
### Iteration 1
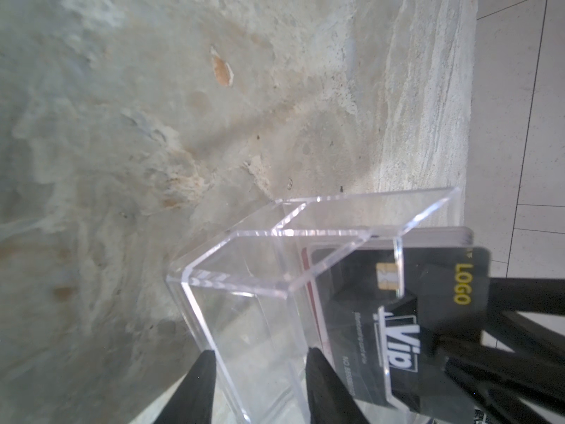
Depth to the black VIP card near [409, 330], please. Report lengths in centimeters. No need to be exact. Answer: 9 centimetres.

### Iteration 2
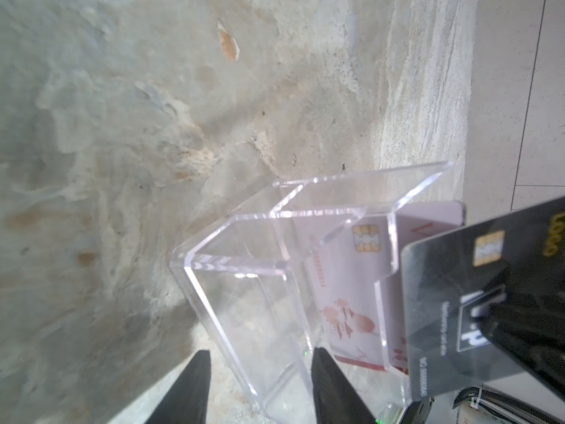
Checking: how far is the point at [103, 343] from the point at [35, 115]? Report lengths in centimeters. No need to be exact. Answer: 7 centimetres.

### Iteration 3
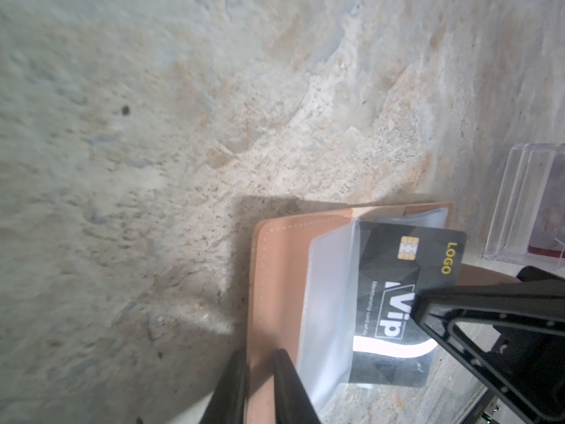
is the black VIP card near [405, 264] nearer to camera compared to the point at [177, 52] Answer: No.
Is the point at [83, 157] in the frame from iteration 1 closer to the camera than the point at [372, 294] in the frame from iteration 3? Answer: Yes.

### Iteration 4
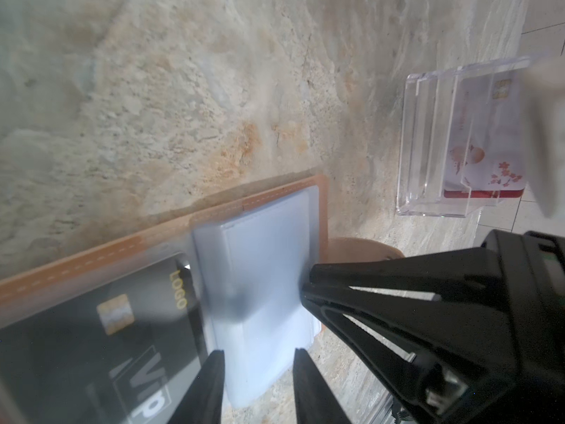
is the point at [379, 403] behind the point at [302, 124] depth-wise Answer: Yes.
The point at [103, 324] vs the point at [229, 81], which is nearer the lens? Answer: The point at [103, 324].

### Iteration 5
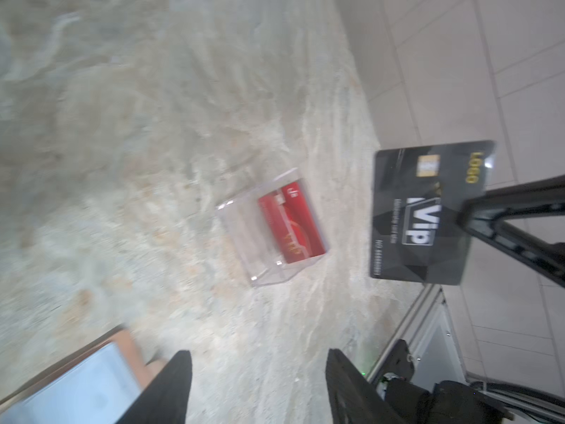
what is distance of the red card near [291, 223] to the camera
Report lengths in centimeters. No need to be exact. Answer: 28 centimetres.
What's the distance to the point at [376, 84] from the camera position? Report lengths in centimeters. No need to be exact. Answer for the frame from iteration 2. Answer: 17 centimetres.

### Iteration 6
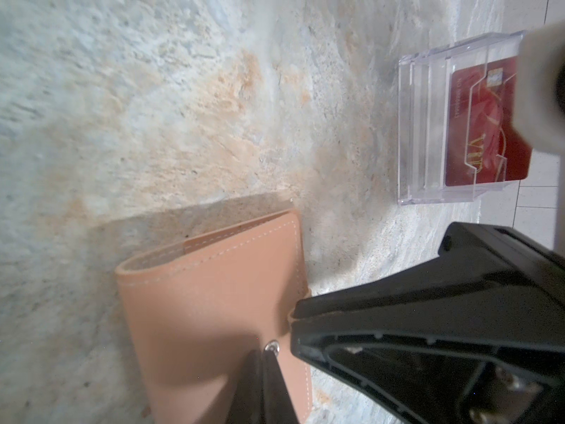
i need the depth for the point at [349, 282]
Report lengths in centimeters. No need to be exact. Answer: 16 centimetres.
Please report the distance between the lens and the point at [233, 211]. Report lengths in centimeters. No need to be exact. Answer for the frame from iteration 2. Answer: 10 centimetres.
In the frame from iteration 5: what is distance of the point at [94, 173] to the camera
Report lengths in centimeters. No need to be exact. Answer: 20 centimetres.
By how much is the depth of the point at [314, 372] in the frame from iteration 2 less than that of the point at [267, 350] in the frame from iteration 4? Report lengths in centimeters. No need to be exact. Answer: 3 centimetres.
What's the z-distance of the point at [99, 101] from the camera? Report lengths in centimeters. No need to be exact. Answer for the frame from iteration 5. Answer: 21 centimetres.
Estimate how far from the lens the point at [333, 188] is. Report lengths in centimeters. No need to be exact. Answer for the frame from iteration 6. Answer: 14 centimetres.
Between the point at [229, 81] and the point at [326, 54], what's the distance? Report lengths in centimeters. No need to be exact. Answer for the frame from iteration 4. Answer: 6 centimetres.
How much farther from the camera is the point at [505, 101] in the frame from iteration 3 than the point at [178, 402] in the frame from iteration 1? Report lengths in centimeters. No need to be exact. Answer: 15 centimetres.
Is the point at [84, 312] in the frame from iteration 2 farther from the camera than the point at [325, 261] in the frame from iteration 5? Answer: No.
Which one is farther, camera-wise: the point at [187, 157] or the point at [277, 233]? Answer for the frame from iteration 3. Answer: The point at [277, 233].
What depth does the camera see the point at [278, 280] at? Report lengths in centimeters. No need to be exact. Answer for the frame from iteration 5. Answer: 32 centimetres.
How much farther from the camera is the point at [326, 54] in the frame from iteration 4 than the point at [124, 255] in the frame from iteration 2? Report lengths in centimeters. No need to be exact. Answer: 6 centimetres.
